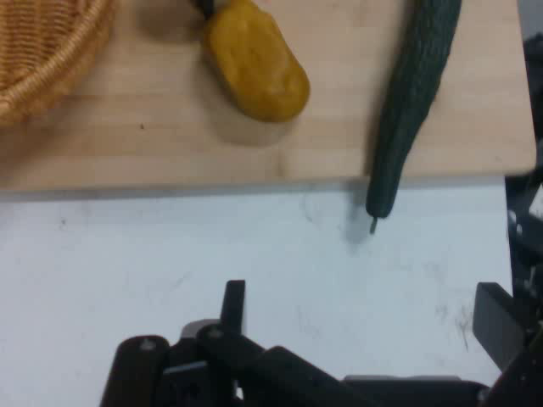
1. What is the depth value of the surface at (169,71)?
about 0.392 m
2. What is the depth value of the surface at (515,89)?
about 0.391 m
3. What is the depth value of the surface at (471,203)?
about 0.393 m
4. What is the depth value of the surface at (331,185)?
about 0.395 m
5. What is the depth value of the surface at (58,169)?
about 0.381 m
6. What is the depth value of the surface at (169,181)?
about 0.380 m
